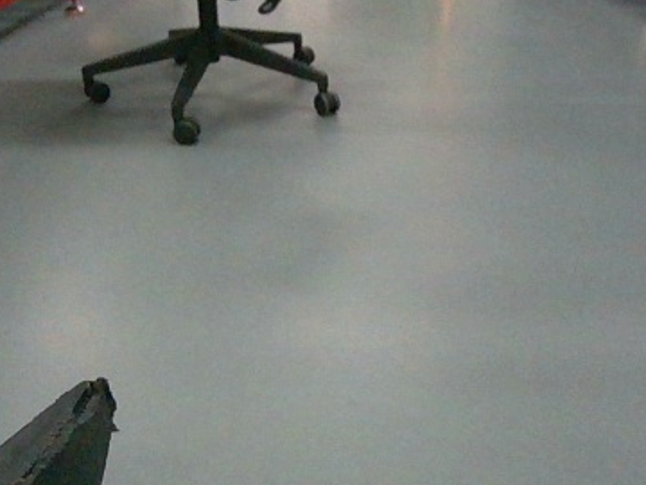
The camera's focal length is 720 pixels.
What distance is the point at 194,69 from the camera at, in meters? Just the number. 1.715
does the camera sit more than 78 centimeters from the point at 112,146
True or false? true
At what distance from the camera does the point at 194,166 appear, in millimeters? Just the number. 1540
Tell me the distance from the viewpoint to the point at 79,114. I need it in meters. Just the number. 1.802
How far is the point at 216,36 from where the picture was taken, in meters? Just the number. 1.799
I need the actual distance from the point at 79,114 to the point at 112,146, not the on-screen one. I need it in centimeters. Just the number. 24.4
